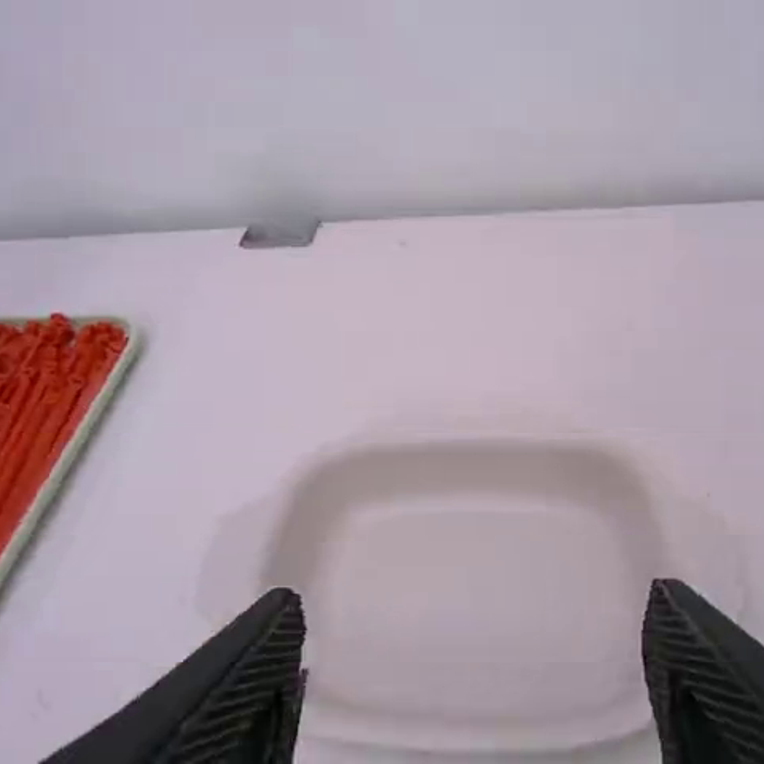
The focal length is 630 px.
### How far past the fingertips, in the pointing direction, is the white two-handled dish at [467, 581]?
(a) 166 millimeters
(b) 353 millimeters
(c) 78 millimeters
a

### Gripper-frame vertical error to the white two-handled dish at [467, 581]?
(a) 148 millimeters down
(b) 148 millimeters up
a

